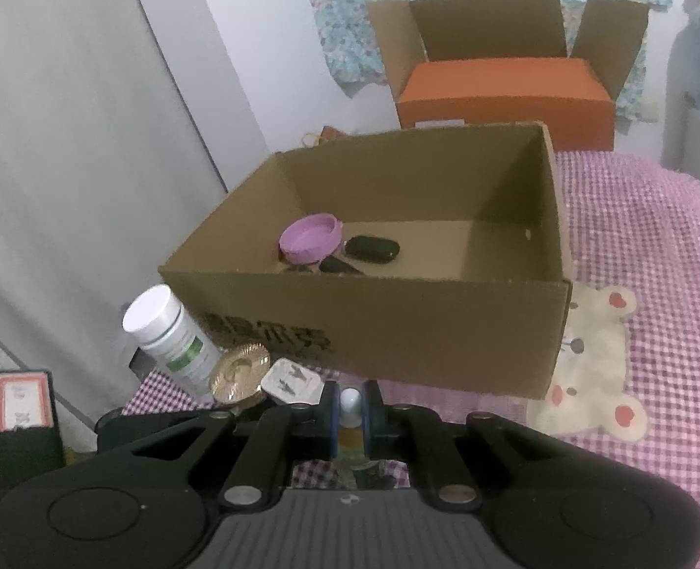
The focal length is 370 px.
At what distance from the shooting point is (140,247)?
1.056 m

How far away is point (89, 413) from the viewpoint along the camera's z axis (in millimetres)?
880

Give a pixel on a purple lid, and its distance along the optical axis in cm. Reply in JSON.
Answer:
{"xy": [310, 237], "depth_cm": 42.9}

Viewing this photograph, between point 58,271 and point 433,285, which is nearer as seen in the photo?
point 433,285

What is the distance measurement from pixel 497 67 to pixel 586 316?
60.3 cm

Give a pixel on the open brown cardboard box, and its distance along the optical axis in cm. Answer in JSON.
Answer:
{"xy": [378, 320], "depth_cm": 21.5}

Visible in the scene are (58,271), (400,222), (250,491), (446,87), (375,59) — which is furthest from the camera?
(375,59)

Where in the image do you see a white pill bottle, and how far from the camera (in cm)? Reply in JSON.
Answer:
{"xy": [172, 335], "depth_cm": 25.4}

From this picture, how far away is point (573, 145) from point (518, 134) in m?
0.368

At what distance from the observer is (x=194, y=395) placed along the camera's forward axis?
0.291 m

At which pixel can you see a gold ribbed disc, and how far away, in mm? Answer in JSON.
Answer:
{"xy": [241, 372], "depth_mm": 259}

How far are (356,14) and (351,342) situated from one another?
1373 millimetres

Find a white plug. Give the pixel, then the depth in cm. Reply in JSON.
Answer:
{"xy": [292, 384], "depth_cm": 23.1}

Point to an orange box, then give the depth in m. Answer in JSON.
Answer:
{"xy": [506, 99], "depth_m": 0.540}

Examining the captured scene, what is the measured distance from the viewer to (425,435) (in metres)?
0.079

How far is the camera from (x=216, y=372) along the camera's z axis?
26.8 cm

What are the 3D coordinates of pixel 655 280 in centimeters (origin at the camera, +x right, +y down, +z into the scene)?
(27.2, -0.8, 24.4)

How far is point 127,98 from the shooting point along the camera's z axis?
2.901 ft

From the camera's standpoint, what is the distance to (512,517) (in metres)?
0.046

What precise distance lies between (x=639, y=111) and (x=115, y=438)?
4.968 feet

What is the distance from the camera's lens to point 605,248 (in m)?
0.291

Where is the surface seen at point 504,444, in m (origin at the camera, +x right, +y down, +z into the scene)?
(0.034, 0.034, 0.069)

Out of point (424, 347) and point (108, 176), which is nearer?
point (424, 347)
